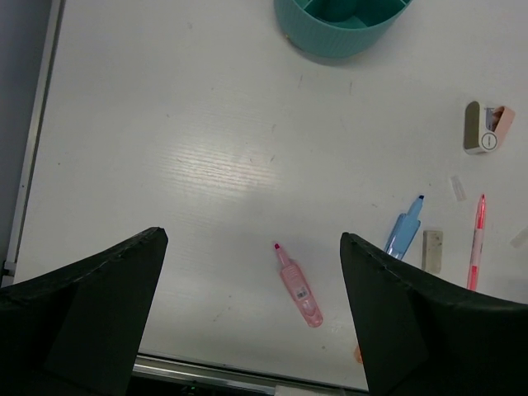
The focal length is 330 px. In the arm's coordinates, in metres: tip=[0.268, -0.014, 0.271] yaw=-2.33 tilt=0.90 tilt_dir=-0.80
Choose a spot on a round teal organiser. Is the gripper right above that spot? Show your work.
Round teal organiser: at (325, 28)
Going straight down, the gripper lands at: (249, 217)
Error right in the image: about 0.074 m
Error up in the image: about 0.192 m
Image right, in the arm's axes = (cos(yaw), sin(yaw)) = (cos(-2.33), sin(-2.33)) = (-0.688, -0.725)
Image up, in the arm's axes = (-sin(yaw), cos(yaw)) = (0.725, -0.688)
Move = error right * image right + error up * image up = 0.074 * (-0.688, -0.725) + 0.192 * (0.725, -0.688) = (0.088, -0.186) m
Goal = tip + move = (0.268, -0.014) + (0.088, -0.186) = (0.356, -0.200) m
Length of the move = sqrt(0.088^2 + (-0.186)^2) = 0.206 m
Lined up (within 0.02 m)? 0.206 >= 0.02, so no
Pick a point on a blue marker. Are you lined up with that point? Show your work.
Blue marker: at (407, 224)
Going straight down, the gripper lands at: (249, 217)
Error right in the image: about 0.199 m
Error up in the image: about -0.007 m
Image right, in the arm's axes = (cos(yaw), sin(yaw)) = (cos(-2.33), sin(-2.33)) = (-0.688, -0.725)
Image up, in the arm's axes = (-sin(yaw), cos(yaw)) = (0.725, -0.688)
Move = error right * image right + error up * image up = 0.199 * (-0.688, -0.725) + (-0.007) * (0.725, -0.688) = (-0.142, -0.139) m
Goal = tip + move = (0.268, -0.014) + (-0.142, -0.139) = (0.126, -0.153) m
Length of the move = sqrt((-0.142)^2 + (-0.139)^2) = 0.199 m
Lined up (within 0.02 m)? 0.199 >= 0.02, so no
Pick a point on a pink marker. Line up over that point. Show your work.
Pink marker: at (295, 284)
Going straight down, the gripper lands at: (249, 217)
Error right in the image: about 0.059 m
Error up in the image: about -0.082 m
Image right, in the arm's axes = (cos(yaw), sin(yaw)) = (cos(-2.33), sin(-2.33)) = (-0.688, -0.725)
Image up, in the arm's axes = (-sin(yaw), cos(yaw)) = (0.725, -0.688)
Move = error right * image right + error up * image up = 0.059 * (-0.688, -0.725) + (-0.082) * (0.725, -0.688) = (-0.100, 0.014) m
Goal = tip + move = (0.268, -0.014) + (-0.100, 0.014) = (0.168, 0.000) m
Length of the move = sqrt((-0.100)^2 + 0.014^2) = 0.101 m
Lined up already (within 0.02 m)? 0.101 >= 0.02, so no
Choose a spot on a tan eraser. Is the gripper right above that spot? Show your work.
Tan eraser: at (433, 238)
Going straight down, the gripper lands at: (249, 217)
Error right in the image: about 0.234 m
Error up in the image: about -0.025 m
Image right, in the arm's axes = (cos(yaw), sin(yaw)) = (cos(-2.33), sin(-2.33)) = (-0.688, -0.725)
Image up, in the arm's axes = (-sin(yaw), cos(yaw)) = (0.725, -0.688)
Move = error right * image right + error up * image up = 0.234 * (-0.688, -0.725) + (-0.025) * (0.725, -0.688) = (-0.179, -0.152) m
Goal = tip + move = (0.268, -0.014) + (-0.179, -0.152) = (0.089, -0.166) m
Length of the move = sqrt((-0.179)^2 + (-0.152)^2) = 0.235 m
Lined up (within 0.02 m)? 0.235 >= 0.02, so no
